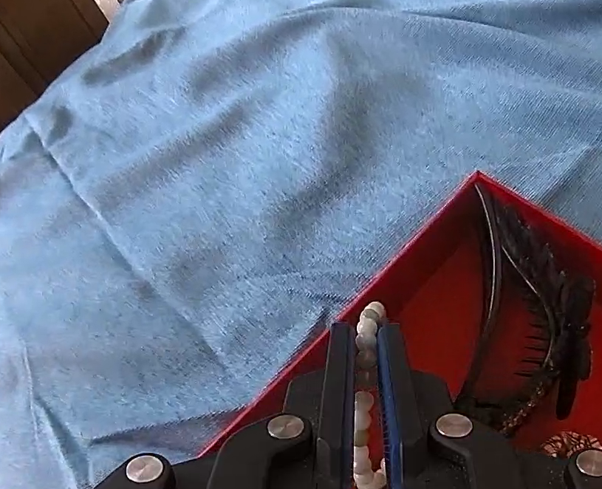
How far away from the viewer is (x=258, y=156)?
253 mm

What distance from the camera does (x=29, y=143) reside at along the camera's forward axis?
0.350 metres

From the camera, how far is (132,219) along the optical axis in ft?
0.859

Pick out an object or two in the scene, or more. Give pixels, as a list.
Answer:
- pearl bead strand (366,417)
- black hair comb (536,321)

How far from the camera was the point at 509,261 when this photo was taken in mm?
146

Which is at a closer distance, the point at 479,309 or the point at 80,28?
the point at 479,309

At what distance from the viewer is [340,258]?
204mm

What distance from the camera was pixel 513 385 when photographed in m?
0.149

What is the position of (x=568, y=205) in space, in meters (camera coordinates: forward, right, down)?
(0.179, 0.120, -0.016)

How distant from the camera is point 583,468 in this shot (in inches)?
2.37

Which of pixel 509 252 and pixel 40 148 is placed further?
pixel 40 148

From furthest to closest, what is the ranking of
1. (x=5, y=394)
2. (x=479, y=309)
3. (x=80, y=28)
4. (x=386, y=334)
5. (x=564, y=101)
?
(x=80, y=28) → (x=5, y=394) → (x=564, y=101) → (x=479, y=309) → (x=386, y=334)

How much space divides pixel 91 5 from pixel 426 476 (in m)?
0.872

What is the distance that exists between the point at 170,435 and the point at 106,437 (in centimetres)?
3.8

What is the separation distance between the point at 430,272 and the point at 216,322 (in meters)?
0.101

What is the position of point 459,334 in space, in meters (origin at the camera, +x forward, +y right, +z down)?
(0.165, 0.060, 0.036)

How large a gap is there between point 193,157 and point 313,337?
0.142 m

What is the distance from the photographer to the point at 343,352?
0.350 ft
